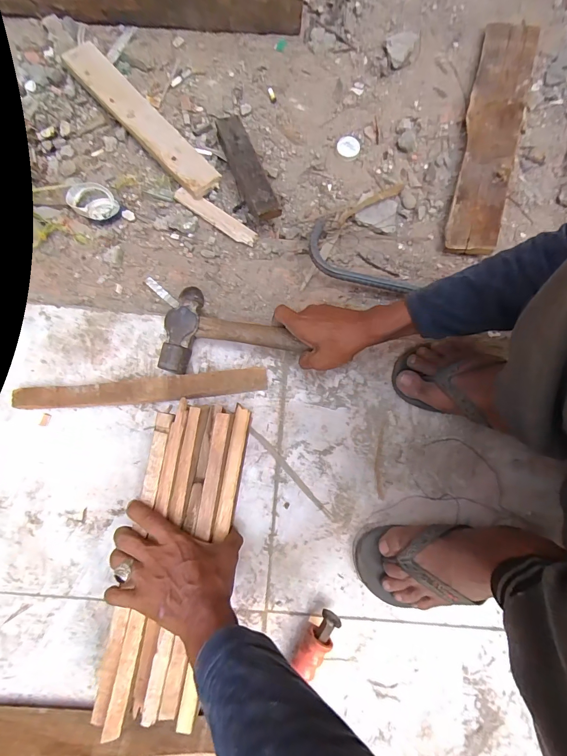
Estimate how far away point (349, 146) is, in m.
0.617
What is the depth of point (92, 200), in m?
0.557
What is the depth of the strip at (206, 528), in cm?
41.0
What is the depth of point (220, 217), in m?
0.579
